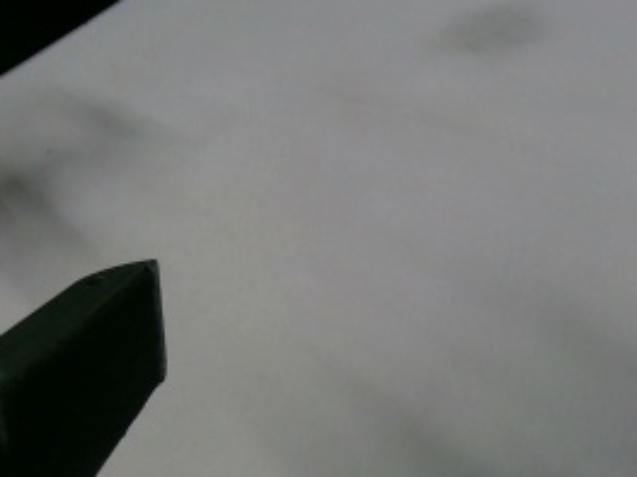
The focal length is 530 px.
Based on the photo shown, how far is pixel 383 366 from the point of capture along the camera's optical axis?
18.9 cm

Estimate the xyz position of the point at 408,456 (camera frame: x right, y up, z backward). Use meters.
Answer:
(0.029, -0.070, -0.166)

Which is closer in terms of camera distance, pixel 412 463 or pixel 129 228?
pixel 412 463

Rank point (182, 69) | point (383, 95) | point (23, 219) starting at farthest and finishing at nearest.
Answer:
point (182, 69) → point (23, 219) → point (383, 95)

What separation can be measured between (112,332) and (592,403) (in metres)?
0.143

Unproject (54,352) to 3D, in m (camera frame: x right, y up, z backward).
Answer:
(-0.033, -0.014, -0.068)

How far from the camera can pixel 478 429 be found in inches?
6.44

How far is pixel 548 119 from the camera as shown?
0.238 metres

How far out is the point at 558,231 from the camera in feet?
0.651

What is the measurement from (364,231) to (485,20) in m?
0.167

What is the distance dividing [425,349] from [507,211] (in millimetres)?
70

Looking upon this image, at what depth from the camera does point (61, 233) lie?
312 mm

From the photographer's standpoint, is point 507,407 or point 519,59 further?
point 519,59

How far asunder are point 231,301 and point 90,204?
13.8 centimetres

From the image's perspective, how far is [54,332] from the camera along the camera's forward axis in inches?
2.79

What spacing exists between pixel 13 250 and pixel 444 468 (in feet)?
0.902

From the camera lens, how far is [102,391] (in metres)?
0.076

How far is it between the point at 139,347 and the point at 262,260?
159mm

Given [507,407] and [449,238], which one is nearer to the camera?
[507,407]

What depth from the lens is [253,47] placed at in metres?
0.384

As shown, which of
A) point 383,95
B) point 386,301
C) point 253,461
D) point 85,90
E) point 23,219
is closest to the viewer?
point 253,461

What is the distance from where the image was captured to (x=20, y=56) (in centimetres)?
58.0

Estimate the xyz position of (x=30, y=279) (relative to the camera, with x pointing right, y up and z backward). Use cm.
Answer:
(-15.4, -2.2, -29.4)
